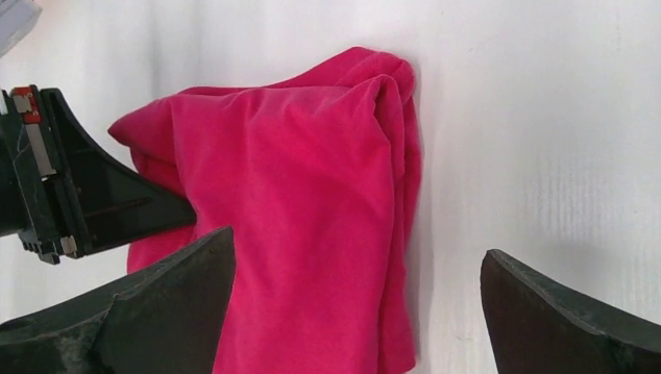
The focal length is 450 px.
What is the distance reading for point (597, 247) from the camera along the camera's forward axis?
0.623 feet

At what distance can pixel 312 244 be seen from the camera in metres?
0.257

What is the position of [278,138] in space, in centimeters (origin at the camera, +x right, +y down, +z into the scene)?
(-2.9, -2.8, 26.3)

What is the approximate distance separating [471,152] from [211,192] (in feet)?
0.550

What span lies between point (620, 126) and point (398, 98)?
0.103 metres

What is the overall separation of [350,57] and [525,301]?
191 mm

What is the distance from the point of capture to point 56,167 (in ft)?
0.871

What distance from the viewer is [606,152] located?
0.191 meters

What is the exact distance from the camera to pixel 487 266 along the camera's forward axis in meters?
0.137

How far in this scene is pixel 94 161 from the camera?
28.6 centimetres

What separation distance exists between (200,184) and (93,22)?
265 mm

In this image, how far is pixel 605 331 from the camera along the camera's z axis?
0.244ft

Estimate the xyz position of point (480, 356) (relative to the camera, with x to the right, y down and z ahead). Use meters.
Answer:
(0.075, 0.085, 0.216)

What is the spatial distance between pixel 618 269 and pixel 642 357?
14.9 centimetres

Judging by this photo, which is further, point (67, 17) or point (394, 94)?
point (67, 17)

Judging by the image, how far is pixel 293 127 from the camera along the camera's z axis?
0.257m

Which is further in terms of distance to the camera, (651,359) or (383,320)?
(383,320)

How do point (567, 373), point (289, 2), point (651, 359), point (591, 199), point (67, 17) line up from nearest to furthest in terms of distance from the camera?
point (651, 359), point (567, 373), point (591, 199), point (289, 2), point (67, 17)

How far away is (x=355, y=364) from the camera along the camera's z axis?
0.235m

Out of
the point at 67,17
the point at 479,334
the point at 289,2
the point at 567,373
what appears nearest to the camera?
the point at 567,373

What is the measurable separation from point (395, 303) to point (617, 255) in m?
0.107

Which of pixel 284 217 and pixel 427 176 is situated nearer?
pixel 427 176

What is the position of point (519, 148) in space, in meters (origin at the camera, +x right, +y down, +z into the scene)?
(0.092, -0.019, 0.213)
